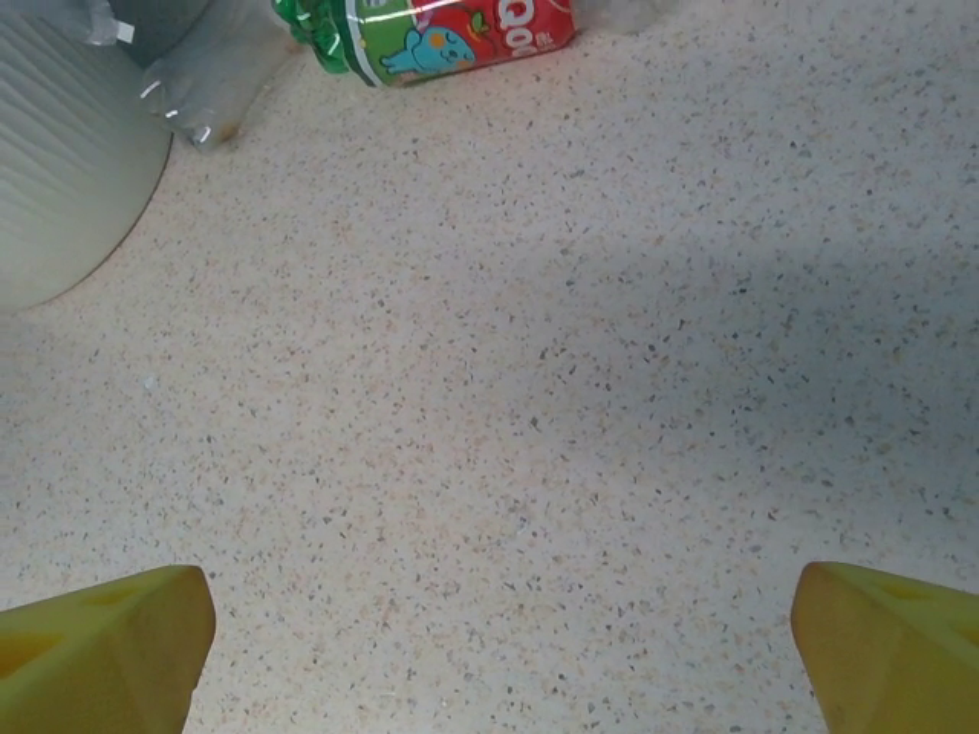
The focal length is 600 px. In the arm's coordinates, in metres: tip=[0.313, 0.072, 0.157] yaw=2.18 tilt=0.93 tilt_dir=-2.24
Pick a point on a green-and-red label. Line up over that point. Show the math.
Green-and-red label: at (403, 42)
Where the gripper would land: (643, 617)
Error right in the image ≈ -0.086 m
Error up in the image ≈ 0.280 m
Image right, in the arm's axes = (cos(yaw), sin(yaw)) = (cos(2.18), sin(2.18)) = (-0.572, 0.820)
Image up, in the arm's axes = (-sin(yaw), cos(yaw)) = (-0.820, -0.572)
Move = error right × image right + error up × image up = -0.086 × (-0.572, 0.820) + 0.280 × (-0.820, -0.572) = (-0.180, -0.231) m
Goal = tip + move = (0.313, 0.072) + (-0.180, -0.231) = (0.133, -0.159) m
Length of the move = √((-0.180)² + (-0.231)²) = 0.293 m
Lined up already (within 0.02 m)? 0.293 ≥ 0.02, so no
